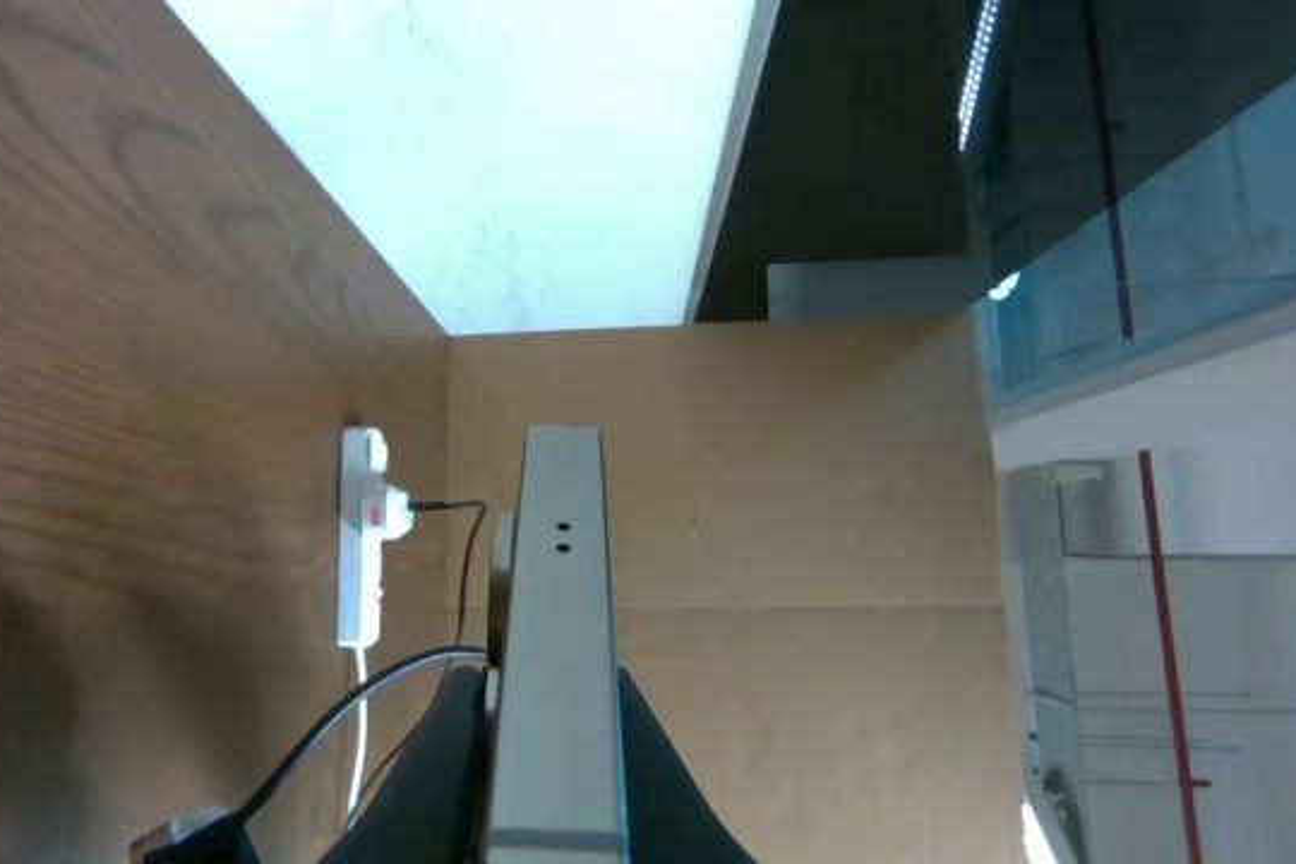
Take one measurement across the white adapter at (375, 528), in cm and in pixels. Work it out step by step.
Physical size ≈ 20.5 cm
Edge pixels: (375, 430), (375, 642)
Size in the image = 642 - 430 = 212 px
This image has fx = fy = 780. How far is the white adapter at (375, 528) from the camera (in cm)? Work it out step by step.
Depth = focal length * physical size / size in the image = 780 * 20.5 / 212 = 75.4 cm
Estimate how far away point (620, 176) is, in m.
0.711
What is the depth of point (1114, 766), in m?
2.708
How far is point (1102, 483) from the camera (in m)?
2.872
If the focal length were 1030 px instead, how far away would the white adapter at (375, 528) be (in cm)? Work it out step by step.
Depth = focal length * physical size / size in the image = 1030 * 20.5 / 212 = 99.6 cm
